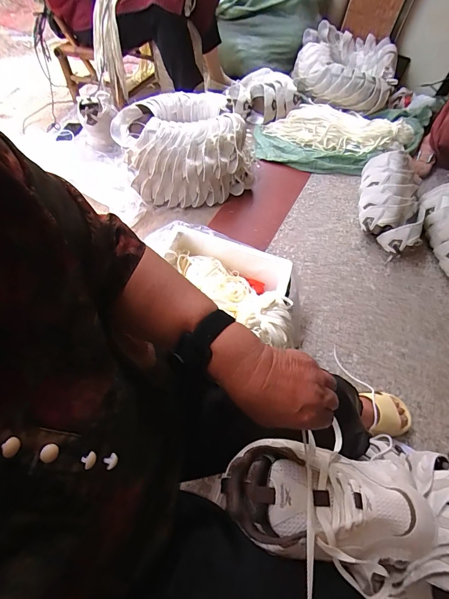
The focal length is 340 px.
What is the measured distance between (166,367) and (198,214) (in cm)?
88.8

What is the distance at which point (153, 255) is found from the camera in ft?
1.17

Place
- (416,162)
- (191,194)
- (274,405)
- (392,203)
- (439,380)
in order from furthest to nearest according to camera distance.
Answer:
(416,162) → (191,194) → (392,203) → (439,380) → (274,405)

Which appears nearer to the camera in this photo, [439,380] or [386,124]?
[439,380]

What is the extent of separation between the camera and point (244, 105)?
150.0cm

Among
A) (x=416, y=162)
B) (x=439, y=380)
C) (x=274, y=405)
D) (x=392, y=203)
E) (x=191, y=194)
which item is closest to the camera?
(x=274, y=405)

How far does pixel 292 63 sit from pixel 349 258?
3.805ft

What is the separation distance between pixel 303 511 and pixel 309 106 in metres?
1.53

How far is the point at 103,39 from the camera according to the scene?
1394mm

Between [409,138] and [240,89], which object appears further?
[240,89]

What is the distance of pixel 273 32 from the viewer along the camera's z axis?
5.318 feet

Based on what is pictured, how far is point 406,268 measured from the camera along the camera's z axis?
1101 mm

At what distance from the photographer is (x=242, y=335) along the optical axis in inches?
13.06

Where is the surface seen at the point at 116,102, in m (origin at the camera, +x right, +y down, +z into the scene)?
(-0.504, -0.915, 1.567)

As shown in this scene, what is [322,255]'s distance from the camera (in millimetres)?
1122

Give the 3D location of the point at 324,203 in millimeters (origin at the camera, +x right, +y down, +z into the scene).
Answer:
(370, -354, 1240)

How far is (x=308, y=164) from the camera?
1332mm

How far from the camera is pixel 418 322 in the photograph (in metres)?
1.01

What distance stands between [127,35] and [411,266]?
1.45 metres

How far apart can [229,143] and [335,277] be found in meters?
0.55

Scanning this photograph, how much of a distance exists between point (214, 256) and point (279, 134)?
82.8 cm

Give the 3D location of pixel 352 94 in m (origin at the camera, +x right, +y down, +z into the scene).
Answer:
(0.529, -0.846, 1.390)

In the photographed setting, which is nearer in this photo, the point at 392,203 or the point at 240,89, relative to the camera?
the point at 392,203
